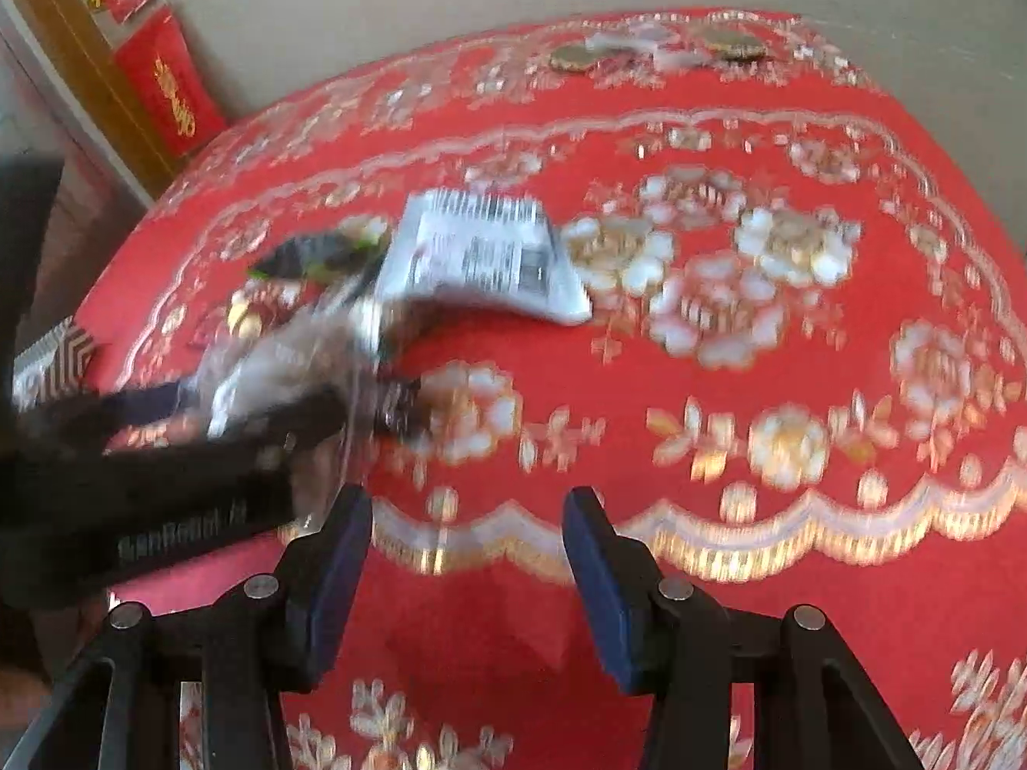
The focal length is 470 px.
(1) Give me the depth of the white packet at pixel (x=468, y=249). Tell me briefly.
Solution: Estimated at 0.185 m.
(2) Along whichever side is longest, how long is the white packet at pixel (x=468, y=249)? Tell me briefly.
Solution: Roughly 0.076 m.
